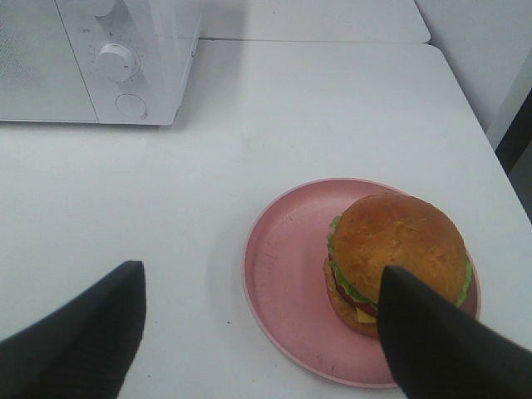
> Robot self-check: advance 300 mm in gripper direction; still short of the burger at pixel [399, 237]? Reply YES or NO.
NO
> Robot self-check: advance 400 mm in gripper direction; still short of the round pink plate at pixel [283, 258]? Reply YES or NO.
NO
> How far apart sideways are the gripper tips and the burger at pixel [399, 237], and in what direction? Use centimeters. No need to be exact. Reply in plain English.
The left-right offset of the burger at pixel [399, 237] with respect to the end effector is 9 cm to the right.
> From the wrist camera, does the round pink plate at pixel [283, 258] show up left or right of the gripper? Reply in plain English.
Relative to the end effector, the round pink plate at pixel [283, 258] falls on the right.
